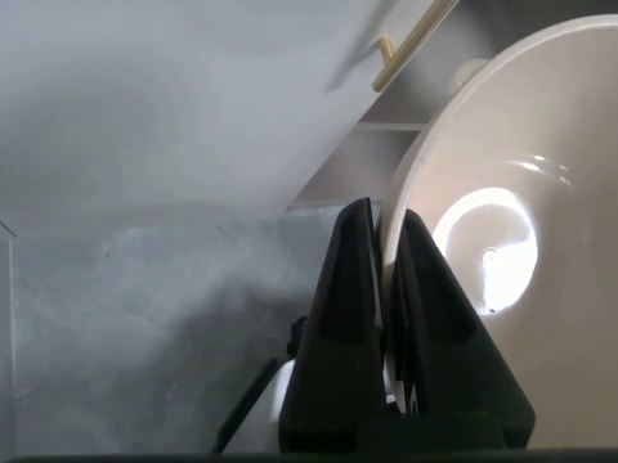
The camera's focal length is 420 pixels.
Out of pixel [484, 214] and pixel [191, 250], closest to the camera is pixel [484, 214].
Pixel [256, 342] appears at a camera distance of 796 mm.
Pixel [589, 274] is at a depth of 158 mm.
Measured in 3D, the distance from pixel [289, 241] to pixel [54, 431] is 486 mm.
